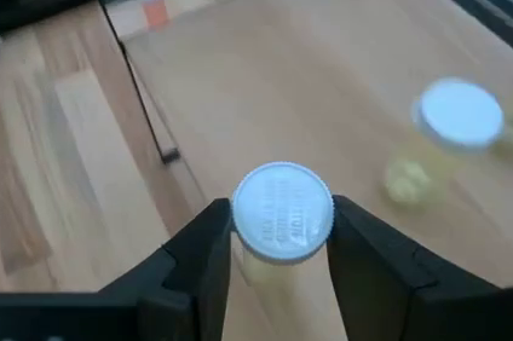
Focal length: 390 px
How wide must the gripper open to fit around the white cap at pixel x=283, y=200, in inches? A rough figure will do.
approximately 1 inch
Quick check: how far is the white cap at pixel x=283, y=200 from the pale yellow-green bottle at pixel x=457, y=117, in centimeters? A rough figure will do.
approximately 7 centimeters
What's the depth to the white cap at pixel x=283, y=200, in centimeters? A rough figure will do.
approximately 10 centimeters
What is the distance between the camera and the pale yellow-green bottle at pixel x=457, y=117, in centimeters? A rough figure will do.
approximately 13 centimeters
